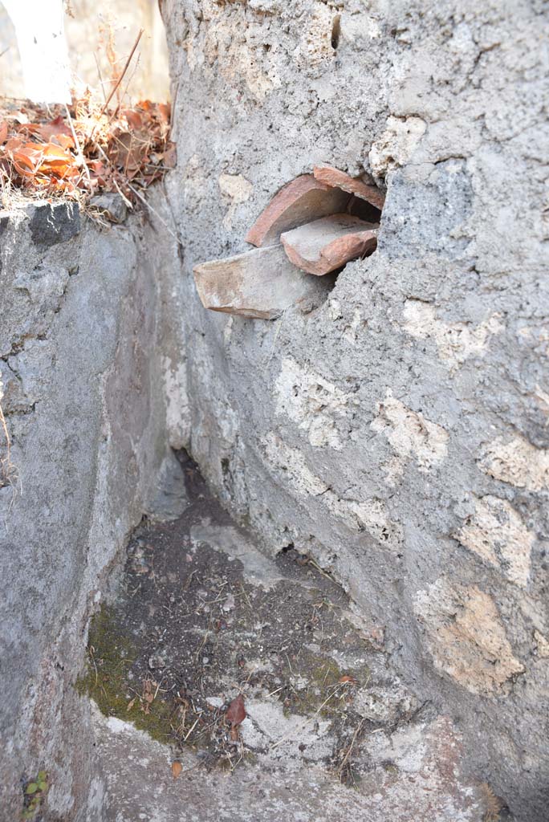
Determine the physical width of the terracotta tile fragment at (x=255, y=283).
87 mm
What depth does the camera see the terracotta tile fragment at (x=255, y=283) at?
1128 mm
